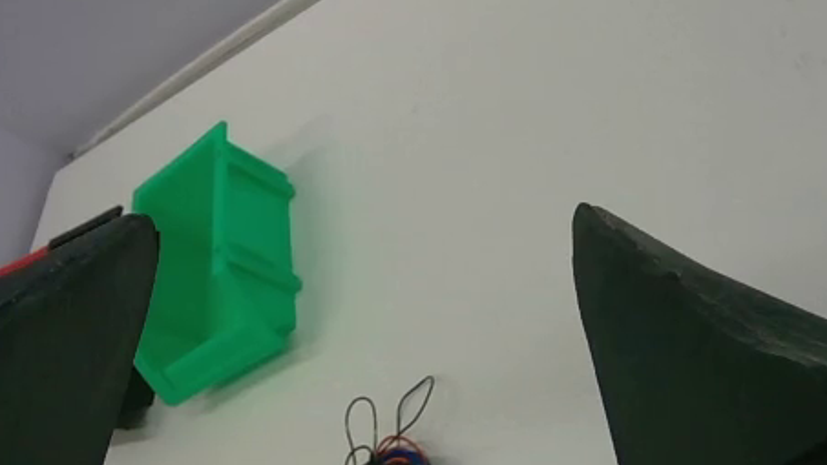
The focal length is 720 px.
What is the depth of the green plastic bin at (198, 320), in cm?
53.8
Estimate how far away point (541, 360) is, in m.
0.377
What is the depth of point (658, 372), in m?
0.103
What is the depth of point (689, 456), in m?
0.093
